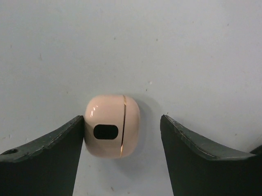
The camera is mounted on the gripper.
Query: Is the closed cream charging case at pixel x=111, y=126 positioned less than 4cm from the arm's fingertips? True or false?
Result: True
